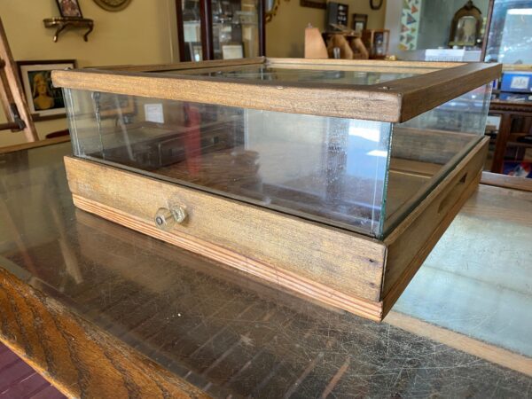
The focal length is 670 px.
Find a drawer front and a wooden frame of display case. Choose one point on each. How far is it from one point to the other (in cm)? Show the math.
Drawer front: at (240, 234), depth ≈ 81.6 cm
Wooden frame of display case: at (293, 92), depth ≈ 70.7 cm
Gap in the image plane ≈ 16.7 cm
Depth gap = 81.6 - 70.7 = 10.9 cm
Distance = sqrt(gap in the image plane^2 + depth gap^2) = sqrt(16.7^2 + 10.9^2) = 19.9 cm
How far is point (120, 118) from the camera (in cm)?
99.7
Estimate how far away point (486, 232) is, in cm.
97.9
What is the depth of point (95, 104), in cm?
95.7
